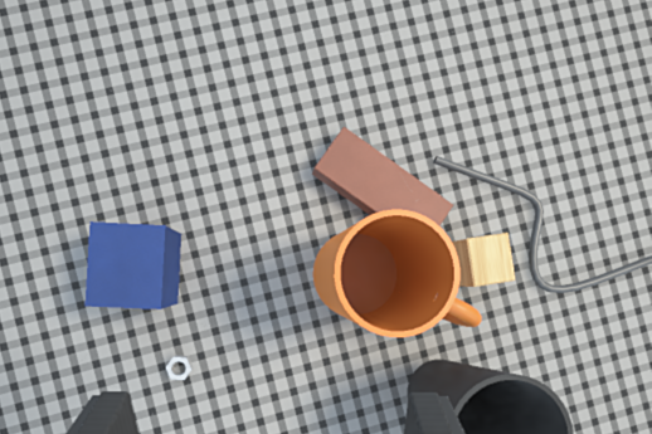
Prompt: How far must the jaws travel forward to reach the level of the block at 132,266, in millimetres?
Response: 166 millimetres.

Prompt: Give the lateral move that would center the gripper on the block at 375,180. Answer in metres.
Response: Right: 0.058 metres.

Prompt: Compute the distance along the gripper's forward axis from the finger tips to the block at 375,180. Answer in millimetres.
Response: 239 millimetres.

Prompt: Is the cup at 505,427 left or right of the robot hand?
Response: Right.

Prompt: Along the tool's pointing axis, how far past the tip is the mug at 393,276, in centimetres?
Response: 22.2 centimetres.

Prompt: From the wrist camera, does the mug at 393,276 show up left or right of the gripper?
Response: Right.

